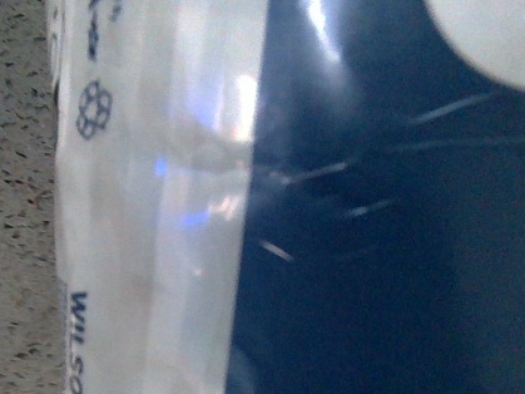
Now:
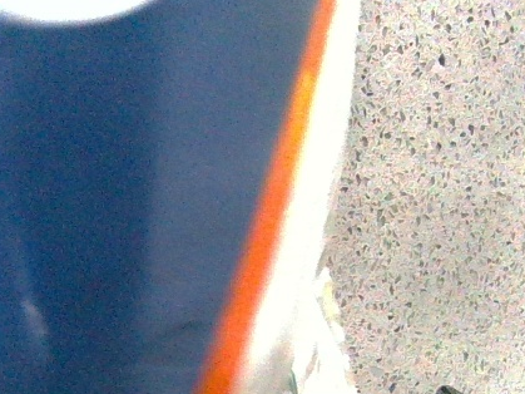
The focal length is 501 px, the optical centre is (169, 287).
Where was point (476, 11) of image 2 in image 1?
out of view
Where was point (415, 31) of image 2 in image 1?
out of view
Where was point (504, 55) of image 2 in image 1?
out of view
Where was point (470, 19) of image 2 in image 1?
out of view
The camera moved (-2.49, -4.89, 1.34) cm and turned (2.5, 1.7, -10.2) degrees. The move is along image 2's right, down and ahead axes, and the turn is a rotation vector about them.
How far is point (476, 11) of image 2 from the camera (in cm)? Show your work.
Same point in image 1: out of view, so can't triangulate
Depth ≈ 14.3 cm
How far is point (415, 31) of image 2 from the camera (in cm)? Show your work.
Same point in image 1: out of view, so can't triangulate
Depth ≈ 13.4 cm
